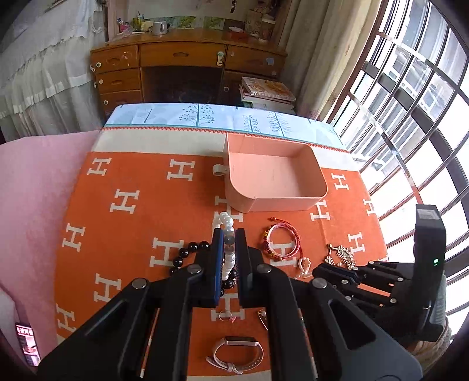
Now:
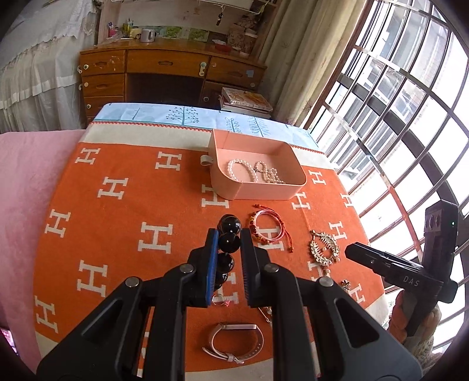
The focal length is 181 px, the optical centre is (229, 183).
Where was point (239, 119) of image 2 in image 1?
[258, 115]
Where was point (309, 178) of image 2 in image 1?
[330, 184]
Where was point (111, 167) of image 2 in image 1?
[122, 179]
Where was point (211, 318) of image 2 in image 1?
[216, 332]
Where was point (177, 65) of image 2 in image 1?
[193, 56]
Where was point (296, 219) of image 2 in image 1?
[313, 232]
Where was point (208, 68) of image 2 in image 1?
[226, 57]
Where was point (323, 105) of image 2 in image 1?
[348, 95]
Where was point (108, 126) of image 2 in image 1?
[118, 132]
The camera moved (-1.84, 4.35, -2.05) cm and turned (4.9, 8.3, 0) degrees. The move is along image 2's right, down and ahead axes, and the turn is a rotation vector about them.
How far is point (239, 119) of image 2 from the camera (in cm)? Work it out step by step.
Same point in image 1: (258, 115)
Lens distortion: small
With the camera's turn undone = (258, 115) rotated by (-4.9, -8.3, 0) degrees = (231, 133)
Parallax in y = 133 - 119 = 14 px
Pixels from centre = 133 - 183 = -50 px
Depth = (focal length × move down - pixels from centre × move ahead) / parallax = (181 × 4.35 - (-50) × (-2.05)) / 14 = (787.35 - 102.5) / 14 = 684.85 / 14 = 48.9 cm
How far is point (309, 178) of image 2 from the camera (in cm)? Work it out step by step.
Same point in image 1: (330, 184)
Lens distortion: too large to triangulate
Depth by eye ≈ 40.3 cm
